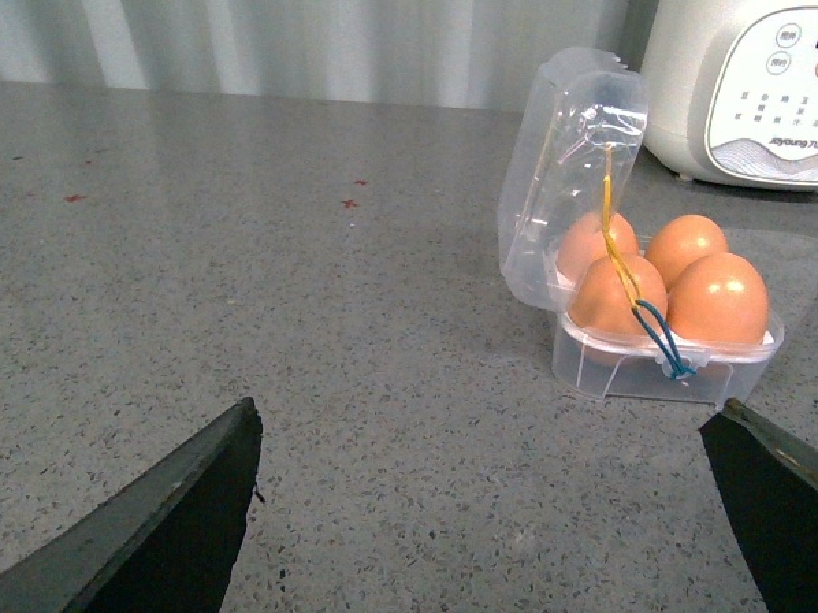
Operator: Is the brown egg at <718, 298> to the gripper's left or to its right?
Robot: right
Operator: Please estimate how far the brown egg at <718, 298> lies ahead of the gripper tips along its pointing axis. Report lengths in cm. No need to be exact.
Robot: 12 cm
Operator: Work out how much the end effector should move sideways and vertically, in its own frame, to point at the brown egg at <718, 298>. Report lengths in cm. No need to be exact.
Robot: 11 cm to the right; 4 cm down
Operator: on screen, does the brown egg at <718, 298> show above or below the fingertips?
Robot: above
